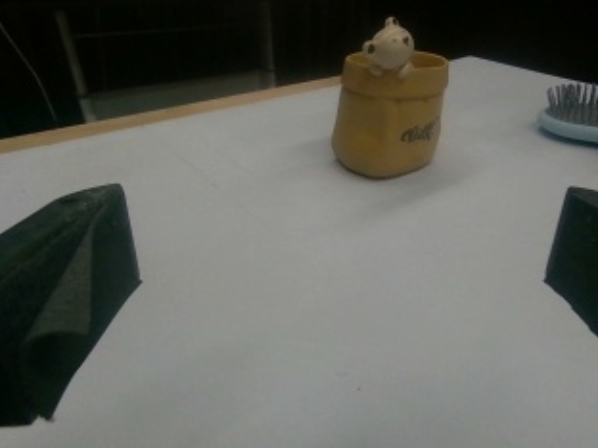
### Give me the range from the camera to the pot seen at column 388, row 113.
~28.2 centimeters

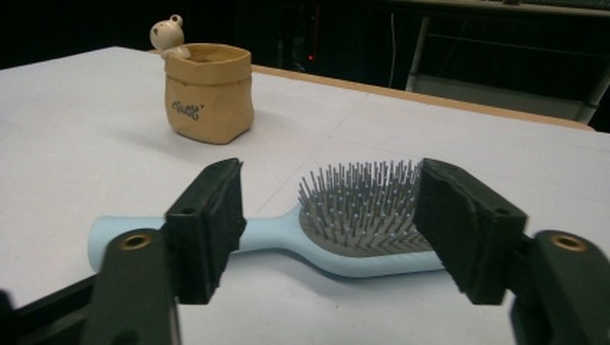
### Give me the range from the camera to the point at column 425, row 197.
~9.9 centimeters

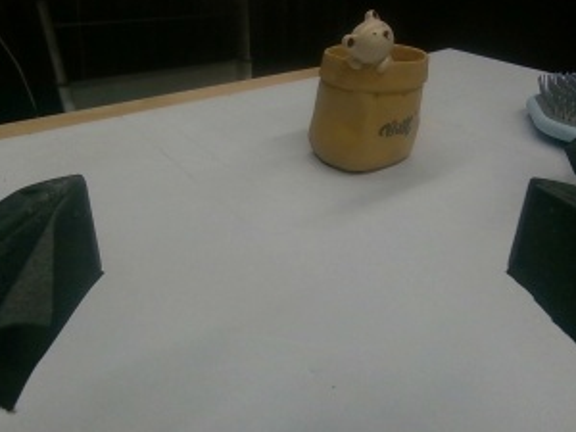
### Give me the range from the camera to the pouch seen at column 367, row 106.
~28.3 centimeters

